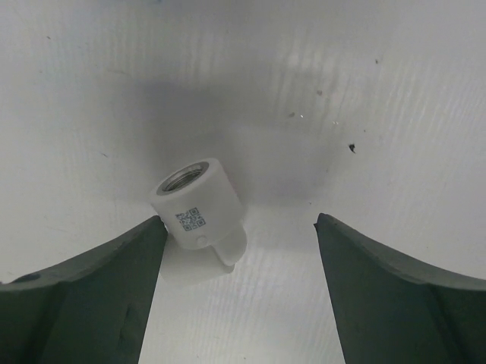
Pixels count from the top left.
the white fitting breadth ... 3.4 cm
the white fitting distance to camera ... 12.6 cm
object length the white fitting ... 5.2 cm
